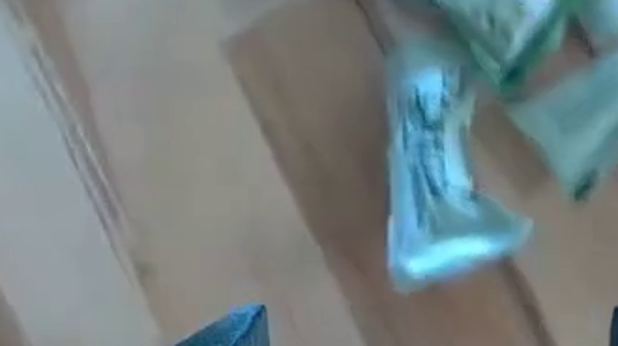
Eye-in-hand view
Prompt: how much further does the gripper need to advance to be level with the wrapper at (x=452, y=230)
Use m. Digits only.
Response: 0.031

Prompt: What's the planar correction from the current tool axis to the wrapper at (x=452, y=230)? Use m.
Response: 0.003 to the right, 0.007 up

